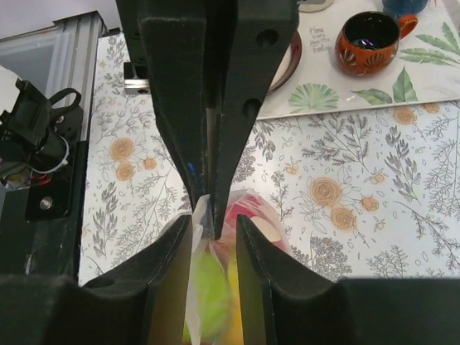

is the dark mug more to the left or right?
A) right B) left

A)

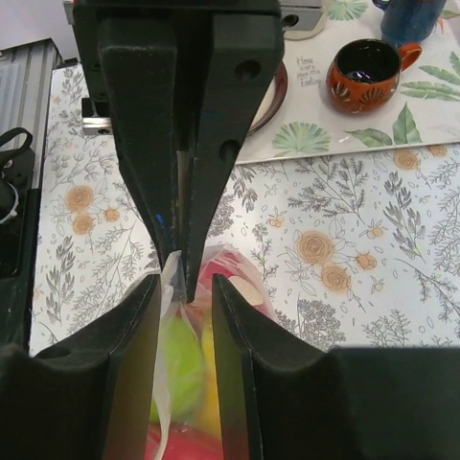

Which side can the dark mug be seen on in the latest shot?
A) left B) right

B)

